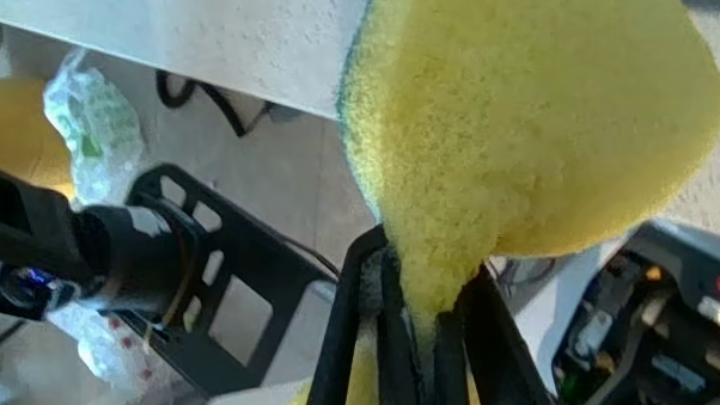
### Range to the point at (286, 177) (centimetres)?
180.3 centimetres

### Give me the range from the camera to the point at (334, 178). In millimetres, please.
1699 millimetres

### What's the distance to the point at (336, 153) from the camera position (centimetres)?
168.3 centimetres

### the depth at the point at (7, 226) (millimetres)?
503 millimetres

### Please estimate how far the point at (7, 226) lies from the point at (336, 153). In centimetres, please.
119.9 centimetres

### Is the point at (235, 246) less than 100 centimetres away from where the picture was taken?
yes

